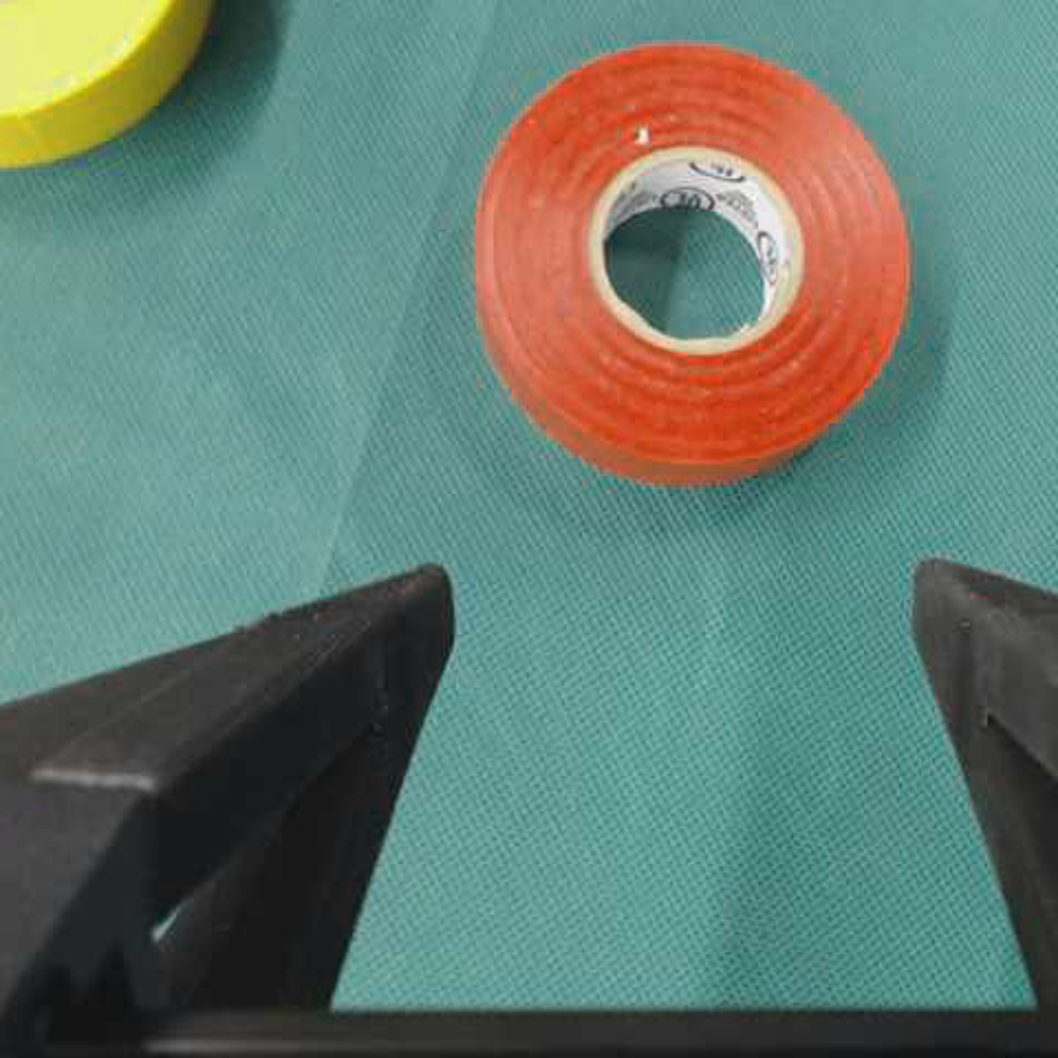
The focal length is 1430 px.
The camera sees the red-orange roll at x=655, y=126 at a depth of 24 cm.
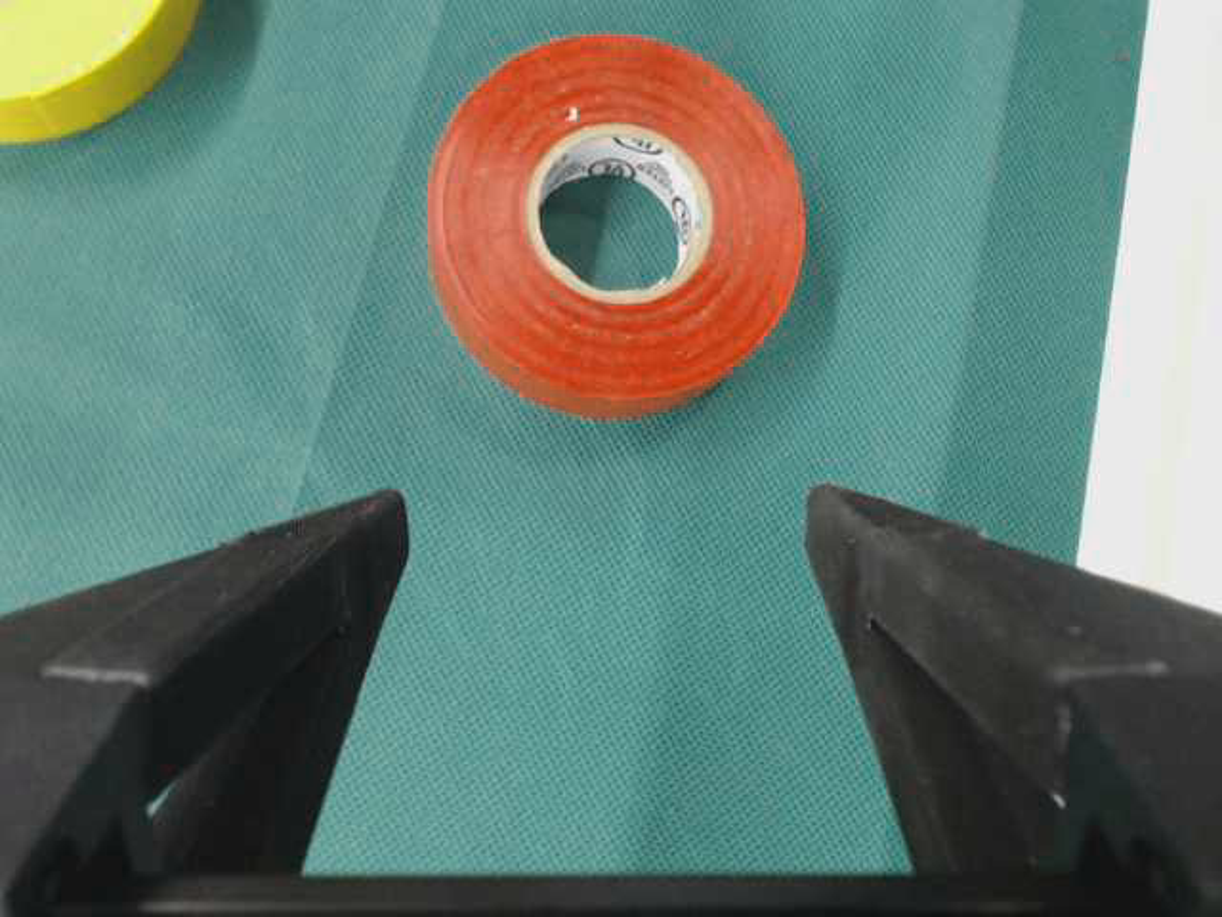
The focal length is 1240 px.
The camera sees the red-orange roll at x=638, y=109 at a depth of 24 cm.
